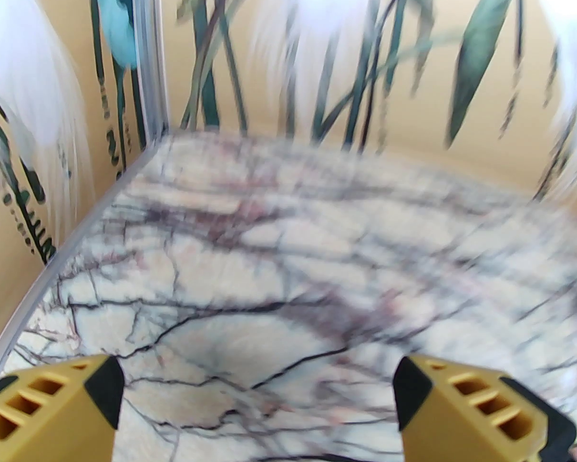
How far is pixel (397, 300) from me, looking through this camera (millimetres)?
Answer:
293 millimetres.
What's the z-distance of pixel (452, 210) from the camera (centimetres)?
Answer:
41.3 centimetres.
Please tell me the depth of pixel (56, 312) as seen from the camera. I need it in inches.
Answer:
9.2 inches.
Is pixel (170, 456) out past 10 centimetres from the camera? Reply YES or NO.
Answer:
YES.
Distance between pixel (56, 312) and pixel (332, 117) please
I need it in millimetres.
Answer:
474 millimetres.
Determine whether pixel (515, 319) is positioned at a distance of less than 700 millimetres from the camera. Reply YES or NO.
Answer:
YES.
